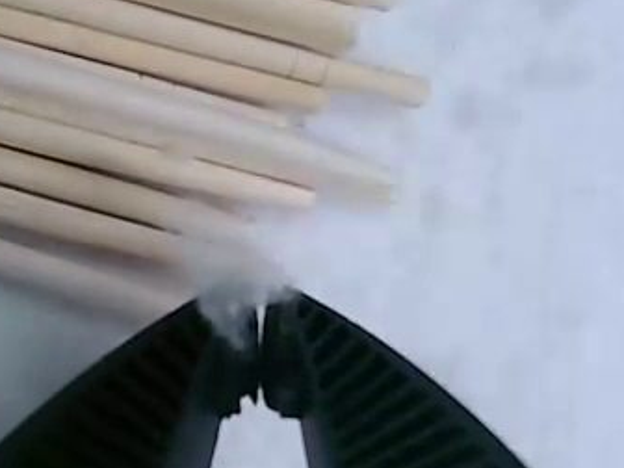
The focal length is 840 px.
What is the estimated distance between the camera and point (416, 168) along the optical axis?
0.16 meters

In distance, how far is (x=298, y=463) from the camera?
0.15 m

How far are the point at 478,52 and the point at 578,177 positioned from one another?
0.03 m

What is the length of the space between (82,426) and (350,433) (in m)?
0.03

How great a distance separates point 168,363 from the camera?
118 millimetres

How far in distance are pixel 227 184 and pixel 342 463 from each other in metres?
0.06

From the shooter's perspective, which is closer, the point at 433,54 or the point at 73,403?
the point at 73,403

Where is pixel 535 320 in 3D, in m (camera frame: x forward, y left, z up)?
(0.160, -0.042, -0.016)

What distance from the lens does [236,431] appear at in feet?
0.47

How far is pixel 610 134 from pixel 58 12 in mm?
108

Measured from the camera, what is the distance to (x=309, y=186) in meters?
0.15

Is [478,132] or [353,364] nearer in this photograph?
[353,364]

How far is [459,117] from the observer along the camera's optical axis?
0.16 meters

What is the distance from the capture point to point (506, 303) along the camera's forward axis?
159 mm

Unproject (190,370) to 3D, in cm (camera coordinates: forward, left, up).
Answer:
(11.7, 1.7, -1.9)

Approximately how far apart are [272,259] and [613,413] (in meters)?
0.07

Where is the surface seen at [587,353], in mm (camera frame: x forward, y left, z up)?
(161, -52, -22)

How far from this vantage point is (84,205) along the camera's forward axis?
143 mm

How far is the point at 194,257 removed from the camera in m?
0.15

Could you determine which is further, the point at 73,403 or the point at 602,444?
the point at 602,444
